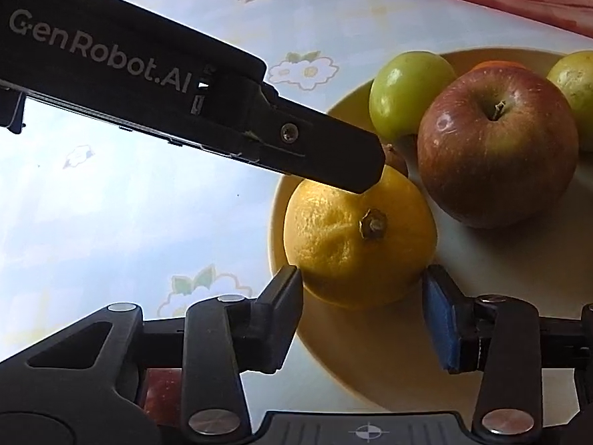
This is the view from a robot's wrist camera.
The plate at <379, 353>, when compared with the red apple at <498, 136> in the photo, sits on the left.
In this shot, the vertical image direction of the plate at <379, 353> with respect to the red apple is down.
